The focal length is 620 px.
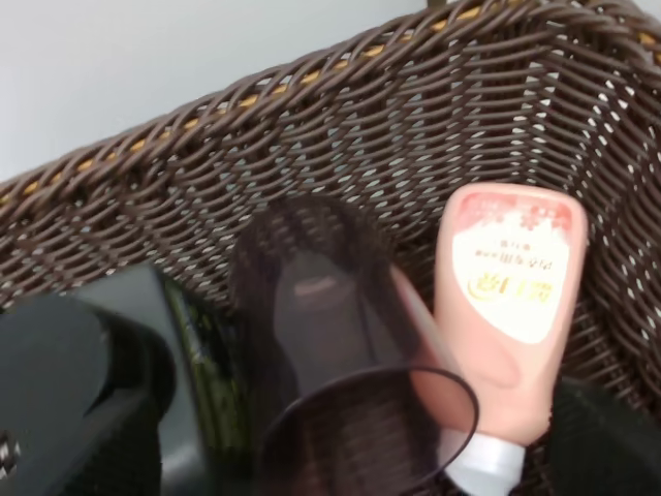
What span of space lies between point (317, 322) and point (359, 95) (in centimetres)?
8.6

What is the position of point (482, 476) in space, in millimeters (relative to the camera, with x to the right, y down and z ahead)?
(47, 71, 201)

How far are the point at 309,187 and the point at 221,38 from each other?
97 millimetres

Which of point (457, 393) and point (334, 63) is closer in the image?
point (457, 393)

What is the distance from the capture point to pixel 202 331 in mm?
185

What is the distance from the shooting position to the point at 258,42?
29.3 cm

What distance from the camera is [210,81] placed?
30.9 centimetres

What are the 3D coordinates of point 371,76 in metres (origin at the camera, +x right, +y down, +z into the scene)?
(0.012, -0.060, 0.216)

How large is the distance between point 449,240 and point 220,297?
0.108m

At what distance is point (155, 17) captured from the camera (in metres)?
0.288

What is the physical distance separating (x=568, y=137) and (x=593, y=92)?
2.0 cm

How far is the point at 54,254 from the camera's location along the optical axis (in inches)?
9.47

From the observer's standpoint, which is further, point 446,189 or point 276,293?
point 446,189

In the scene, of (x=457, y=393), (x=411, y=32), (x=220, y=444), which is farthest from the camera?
(x=411, y=32)

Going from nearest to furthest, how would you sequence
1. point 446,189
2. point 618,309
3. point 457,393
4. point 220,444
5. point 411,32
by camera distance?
point 220,444
point 457,393
point 411,32
point 618,309
point 446,189

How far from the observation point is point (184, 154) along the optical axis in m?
0.221

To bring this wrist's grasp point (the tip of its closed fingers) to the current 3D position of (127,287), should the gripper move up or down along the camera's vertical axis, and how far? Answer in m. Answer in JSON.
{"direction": "up", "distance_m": 0.021}

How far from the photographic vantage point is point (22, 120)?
0.321 m

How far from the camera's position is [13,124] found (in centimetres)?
32.2

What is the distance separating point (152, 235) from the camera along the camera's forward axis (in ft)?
0.799

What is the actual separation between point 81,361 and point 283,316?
6.9 centimetres

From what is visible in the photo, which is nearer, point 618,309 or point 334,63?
point 334,63

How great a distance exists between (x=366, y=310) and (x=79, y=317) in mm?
80

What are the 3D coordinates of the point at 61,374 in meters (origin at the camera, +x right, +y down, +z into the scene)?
(-0.055, 0.024, 0.127)

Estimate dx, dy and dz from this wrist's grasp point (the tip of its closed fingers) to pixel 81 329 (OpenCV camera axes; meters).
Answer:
(-0.056, -0.014, 0.007)

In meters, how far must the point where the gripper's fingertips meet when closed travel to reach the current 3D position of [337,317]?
0.057

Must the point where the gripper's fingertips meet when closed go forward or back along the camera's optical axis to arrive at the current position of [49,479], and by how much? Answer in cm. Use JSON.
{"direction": "back", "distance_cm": 3.7}
